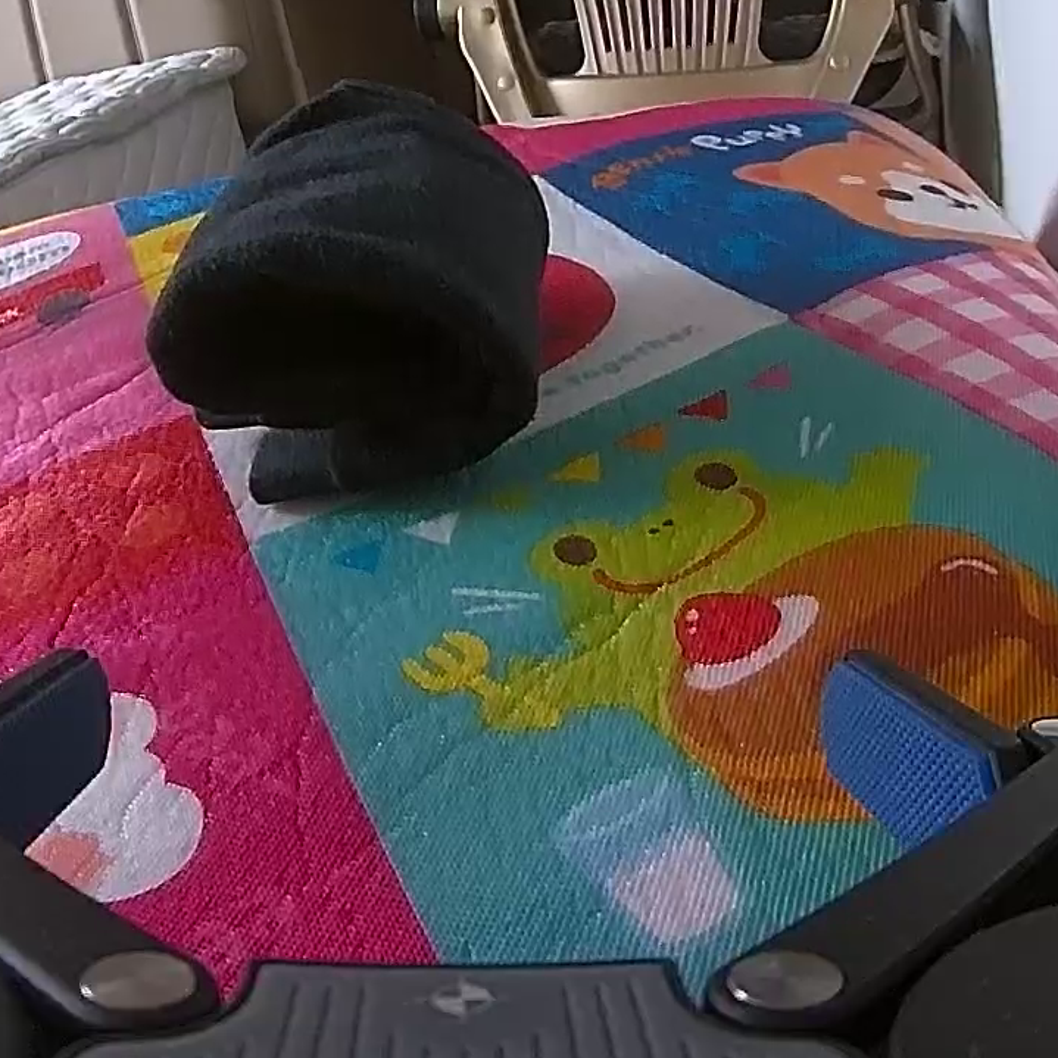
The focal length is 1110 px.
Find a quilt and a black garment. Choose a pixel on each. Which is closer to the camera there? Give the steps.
Quilt: at (561, 698), depth ≈ 23.2 cm
Black garment: at (356, 299), depth ≈ 30.1 cm
Comparison: 23.2 < 30.1
Answer: quilt
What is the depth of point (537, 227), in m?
0.35
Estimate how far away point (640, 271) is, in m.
0.42
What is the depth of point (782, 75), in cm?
99.6
